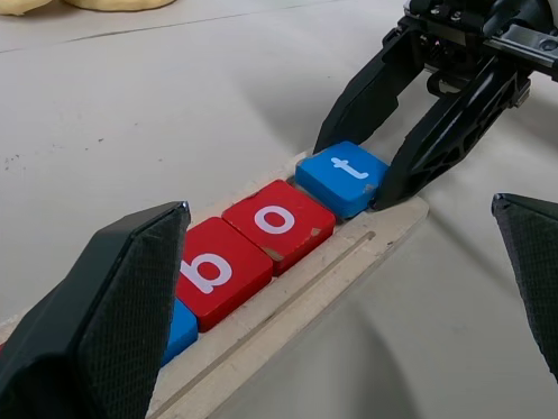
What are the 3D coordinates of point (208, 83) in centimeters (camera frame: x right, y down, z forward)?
(-4.0, -7.2, 25.2)

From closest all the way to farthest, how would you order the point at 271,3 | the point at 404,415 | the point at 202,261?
the point at 404,415, the point at 202,261, the point at 271,3

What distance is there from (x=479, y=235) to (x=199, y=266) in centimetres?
11.2

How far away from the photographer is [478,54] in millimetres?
172

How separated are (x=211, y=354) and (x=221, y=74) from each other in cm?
17.9

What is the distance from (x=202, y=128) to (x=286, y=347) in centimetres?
12.4

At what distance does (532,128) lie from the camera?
24.1 centimetres

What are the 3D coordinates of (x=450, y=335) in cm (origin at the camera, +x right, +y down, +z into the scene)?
(5.6, 4.1, 14.2)

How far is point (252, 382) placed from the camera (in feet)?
0.418

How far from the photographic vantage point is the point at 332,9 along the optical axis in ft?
1.181

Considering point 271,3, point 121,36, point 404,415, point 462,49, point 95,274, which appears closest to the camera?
point 95,274

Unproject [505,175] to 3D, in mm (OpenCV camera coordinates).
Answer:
(110, -16, 208)

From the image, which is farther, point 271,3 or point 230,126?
point 271,3

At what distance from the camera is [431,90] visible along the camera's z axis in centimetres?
21.6

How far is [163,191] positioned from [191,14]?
0.201m

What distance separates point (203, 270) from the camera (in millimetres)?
145

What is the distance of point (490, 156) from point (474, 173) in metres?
0.020

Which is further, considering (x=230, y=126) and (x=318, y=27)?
(x=318, y=27)

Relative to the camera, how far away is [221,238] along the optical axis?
0.154m

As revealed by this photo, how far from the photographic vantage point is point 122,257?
0.073m

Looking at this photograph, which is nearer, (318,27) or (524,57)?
(524,57)

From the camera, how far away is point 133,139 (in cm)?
20.9

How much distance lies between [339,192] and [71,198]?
4.11 inches
